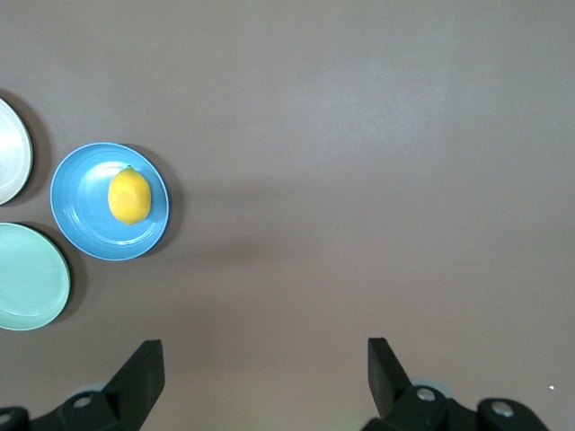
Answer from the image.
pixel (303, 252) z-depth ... 0.604 m
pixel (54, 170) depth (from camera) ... 0.590 m
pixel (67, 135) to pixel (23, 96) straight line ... 0.091 m
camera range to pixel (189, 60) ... 0.548 m
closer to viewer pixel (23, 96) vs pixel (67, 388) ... pixel (23, 96)
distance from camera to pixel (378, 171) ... 0.572 m
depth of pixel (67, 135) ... 0.578 m
